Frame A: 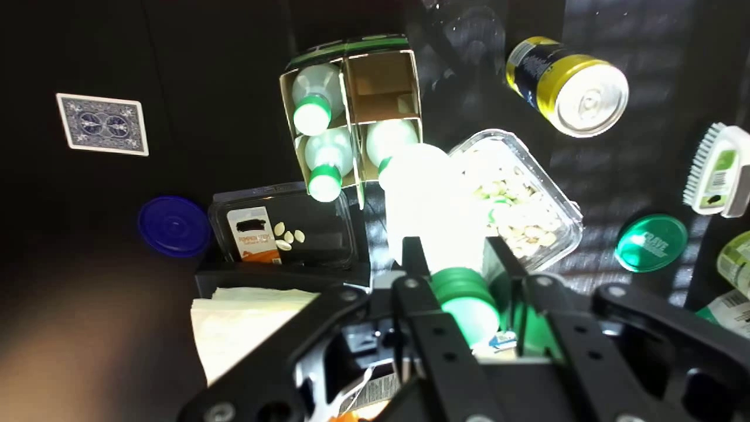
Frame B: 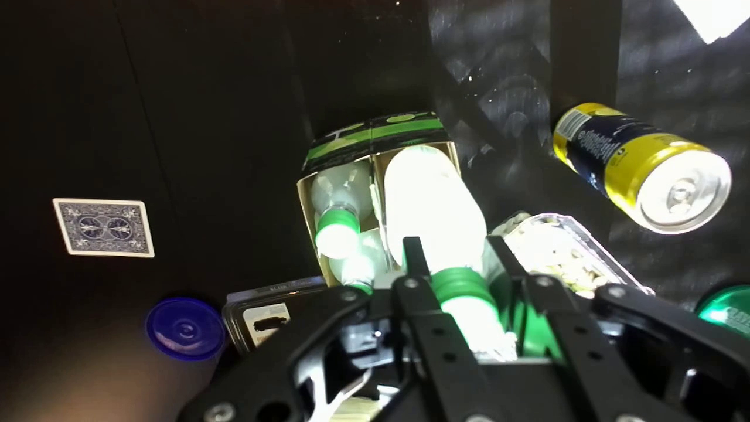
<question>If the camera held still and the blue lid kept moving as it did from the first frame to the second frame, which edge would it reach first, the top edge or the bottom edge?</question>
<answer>the bottom edge</answer>
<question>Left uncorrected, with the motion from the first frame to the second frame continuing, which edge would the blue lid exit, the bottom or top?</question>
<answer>bottom</answer>
